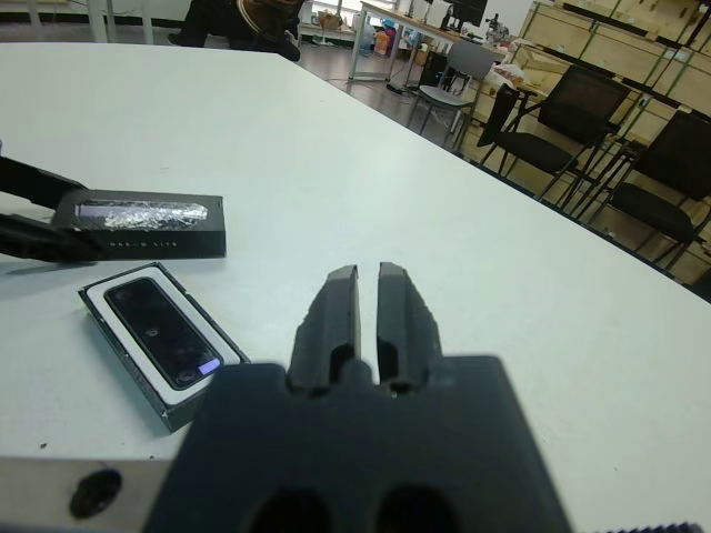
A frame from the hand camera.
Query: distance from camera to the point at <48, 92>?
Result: About 41.0 centimetres
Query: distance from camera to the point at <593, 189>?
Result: About 197.6 centimetres
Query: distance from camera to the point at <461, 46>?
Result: About 221.3 centimetres
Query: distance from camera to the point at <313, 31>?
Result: About 358.7 centimetres
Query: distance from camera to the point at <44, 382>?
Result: About 17.3 centimetres
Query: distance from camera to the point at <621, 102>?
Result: About 180.2 centimetres
